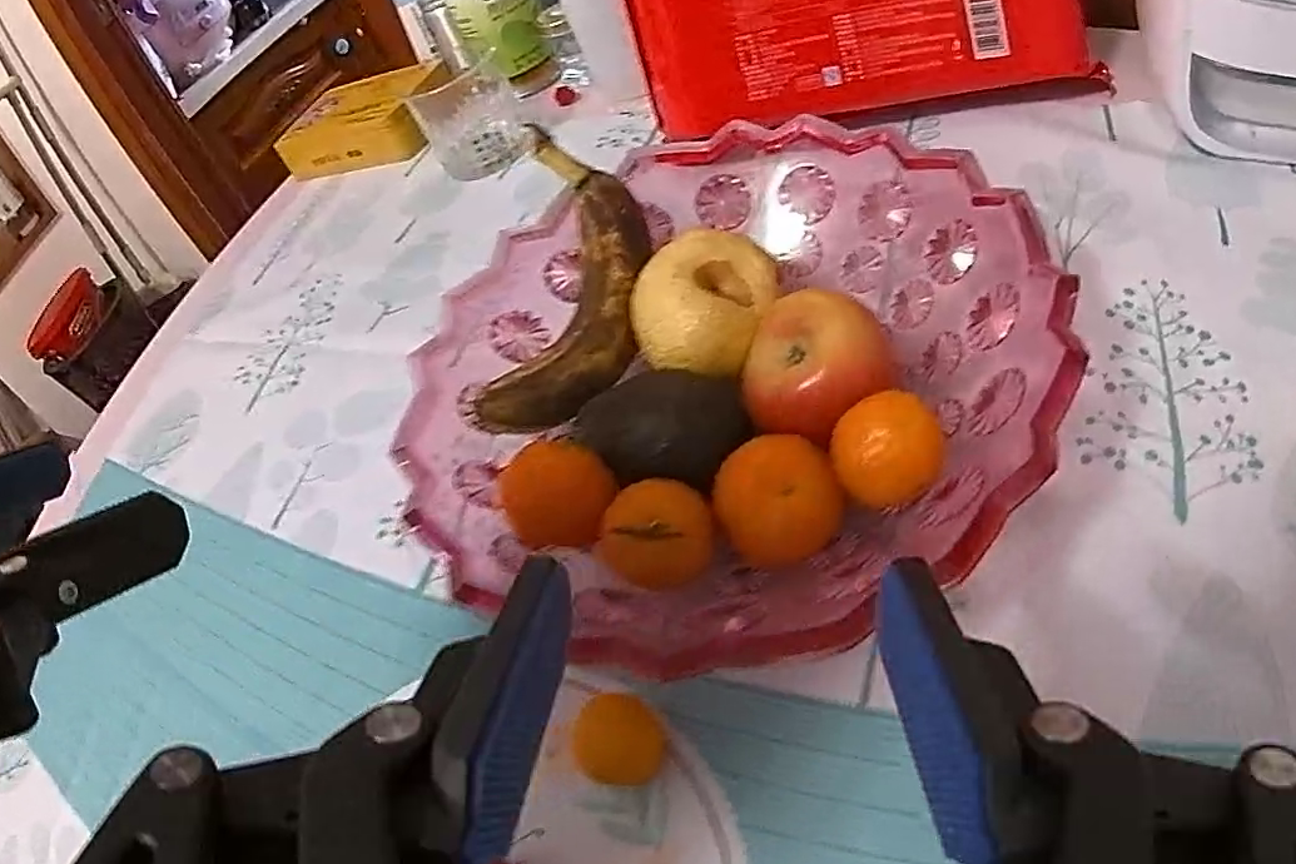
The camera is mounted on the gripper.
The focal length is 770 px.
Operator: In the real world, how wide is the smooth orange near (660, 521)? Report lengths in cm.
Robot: Around 3.9 cm.
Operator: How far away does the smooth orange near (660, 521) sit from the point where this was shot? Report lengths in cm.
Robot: Around 25.6 cm.
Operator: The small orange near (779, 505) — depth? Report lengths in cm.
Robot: Around 25.8 cm.
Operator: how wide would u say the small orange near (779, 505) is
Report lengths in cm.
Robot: Around 4.3 cm.
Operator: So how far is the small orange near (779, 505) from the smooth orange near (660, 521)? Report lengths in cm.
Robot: Around 4.1 cm.
